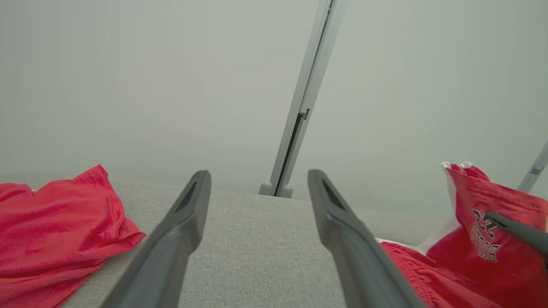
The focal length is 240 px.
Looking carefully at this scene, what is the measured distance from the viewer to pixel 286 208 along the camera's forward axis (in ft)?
1.463

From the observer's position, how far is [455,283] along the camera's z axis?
28.3 cm

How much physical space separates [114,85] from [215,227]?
20.07 inches

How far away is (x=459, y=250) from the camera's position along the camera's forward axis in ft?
1.087

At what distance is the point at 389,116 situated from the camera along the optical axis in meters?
0.782

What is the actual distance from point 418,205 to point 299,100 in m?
0.632

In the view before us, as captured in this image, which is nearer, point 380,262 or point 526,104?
point 380,262

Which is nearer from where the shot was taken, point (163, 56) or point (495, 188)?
point (495, 188)

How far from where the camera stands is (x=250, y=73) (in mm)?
663

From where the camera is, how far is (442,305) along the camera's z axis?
0.264 meters

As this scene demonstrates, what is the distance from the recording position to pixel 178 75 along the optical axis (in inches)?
24.83

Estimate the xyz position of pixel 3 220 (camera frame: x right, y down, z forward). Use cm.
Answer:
(-24.9, 6.1, 20.3)

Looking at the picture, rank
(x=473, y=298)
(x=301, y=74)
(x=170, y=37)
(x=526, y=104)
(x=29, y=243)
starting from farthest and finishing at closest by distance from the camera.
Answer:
(x=526, y=104), (x=301, y=74), (x=170, y=37), (x=473, y=298), (x=29, y=243)

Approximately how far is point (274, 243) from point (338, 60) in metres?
0.556

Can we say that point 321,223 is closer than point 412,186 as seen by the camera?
Yes

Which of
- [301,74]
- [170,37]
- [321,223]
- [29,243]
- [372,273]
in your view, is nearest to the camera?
[372,273]

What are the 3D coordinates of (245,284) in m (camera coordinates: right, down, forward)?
(-0.031, 0.139, 0.256)

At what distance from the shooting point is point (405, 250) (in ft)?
1.132

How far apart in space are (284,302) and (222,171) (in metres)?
0.546

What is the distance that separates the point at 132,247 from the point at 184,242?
214 mm

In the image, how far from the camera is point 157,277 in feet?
0.186

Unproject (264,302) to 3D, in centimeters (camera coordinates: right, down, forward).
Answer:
(-1.0, 15.0, 24.1)

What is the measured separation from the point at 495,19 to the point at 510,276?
2.620 ft
